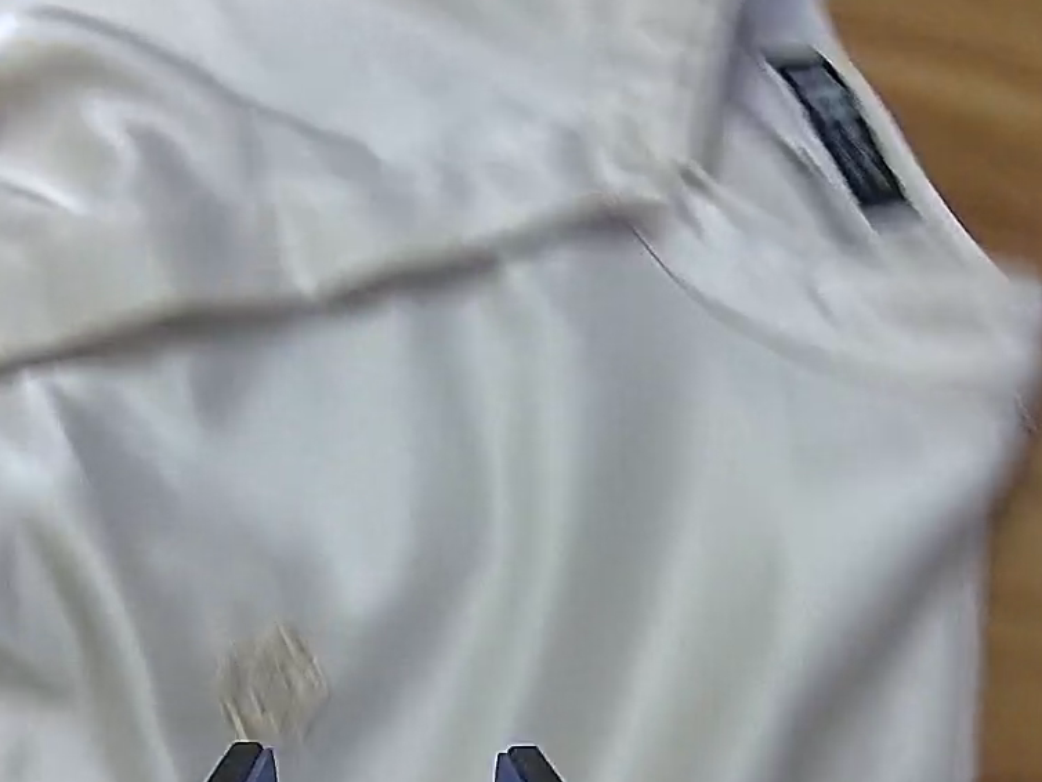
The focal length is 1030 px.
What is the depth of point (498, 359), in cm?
22.9
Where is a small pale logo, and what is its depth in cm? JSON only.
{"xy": [275, 680], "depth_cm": 21.0}
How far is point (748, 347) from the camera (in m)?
0.23
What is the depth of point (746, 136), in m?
0.25
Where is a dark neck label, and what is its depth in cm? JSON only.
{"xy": [849, 131], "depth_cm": 25.4}
